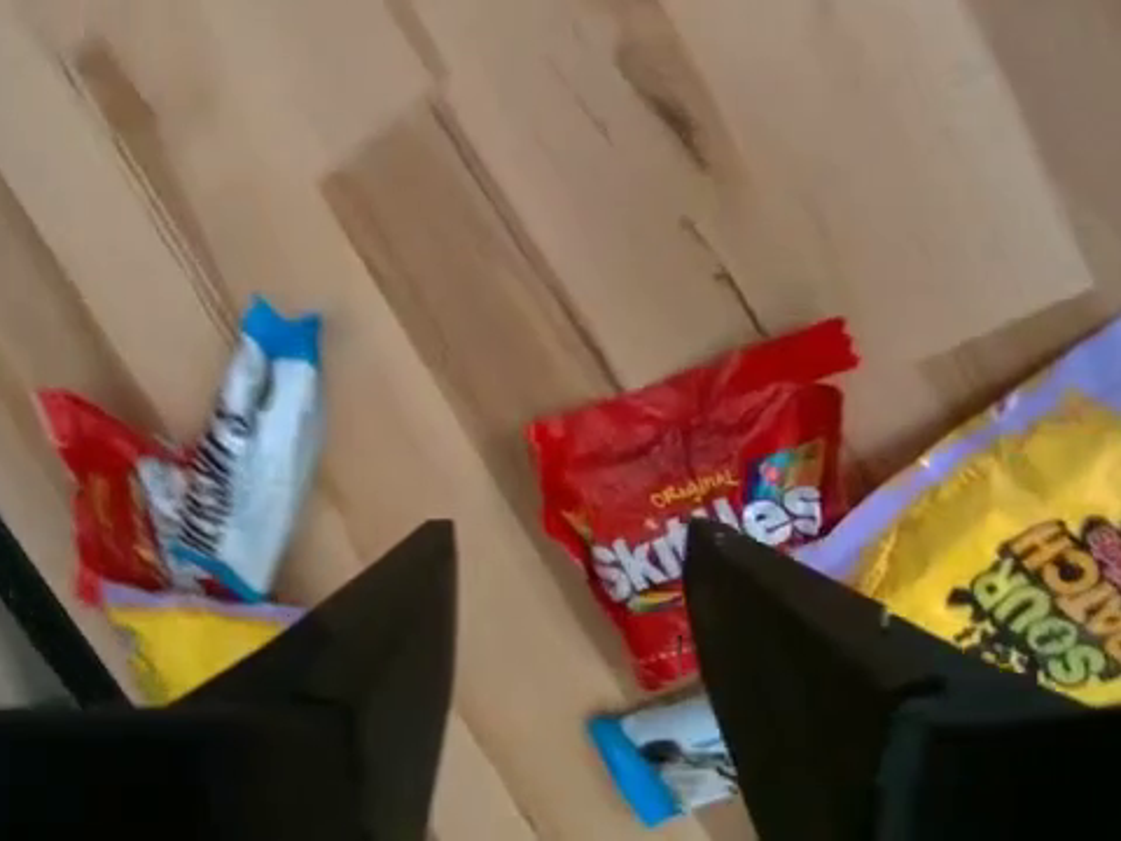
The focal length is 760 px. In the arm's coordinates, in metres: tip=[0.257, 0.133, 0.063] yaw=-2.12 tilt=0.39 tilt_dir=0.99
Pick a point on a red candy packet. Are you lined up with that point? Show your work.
Red candy packet: pixel (711, 445)
Going straight down, the gripper lands at: (676, 404)
Error right in the image: about 0.008 m
Error up in the image: about -0.008 m
Image right, in the arm's axes = (cos(yaw), sin(yaw)) = (cos(-2.12), sin(-2.12)) = (-0.522, -0.853)
Image up, in the arm's axes = (-sin(yaw), cos(yaw)) = (0.853, -0.522)
Move = error right * image right + error up * image up = 0.008 * (-0.522, -0.853) + (-0.008) * (0.853, -0.522) = (-0.011, -0.003) m
Target = tip + move = (0.257, 0.133) + (-0.011, -0.003) = (0.246, 0.130) m
Distance to move = sqrt((-0.011)^2 + (-0.003)^2) = 0.011 m
Lined up (within 0.02 m)? 0.011 < 0.02, so yes
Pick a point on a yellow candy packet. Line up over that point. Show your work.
Yellow candy packet: pixel (1047, 545)
Going straight down, the gripper lands at: (676, 404)
Error right in the image: about 0.076 m
Error up in the image: about -0.020 m
Image right, in the arm's axes = (cos(yaw), sin(yaw)) = (cos(-2.12), sin(-2.12)) = (-0.522, -0.853)
Image up, in the arm's axes = (-sin(yaw), cos(yaw)) = (0.853, -0.522)
Move = error right * image right + error up * image up = 0.076 * (-0.522, -0.853) + (-0.020) * (0.853, -0.522) = (-0.057, -0.054) m
Target = tip + move = (0.257, 0.133) + (-0.057, -0.054) = (0.200, 0.079) m
Distance to move = sqrt((-0.057)^2 + (-0.054)^2) = 0.079 m
Lined up before moving (within 0.02 m)? 0.079 >= 0.02, so no
